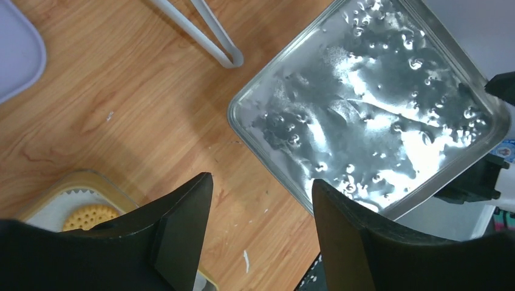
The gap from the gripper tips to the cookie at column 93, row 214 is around 178 millimeters.
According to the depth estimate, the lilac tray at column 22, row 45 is 204 millimeters from the camera.
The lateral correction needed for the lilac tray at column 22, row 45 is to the left.
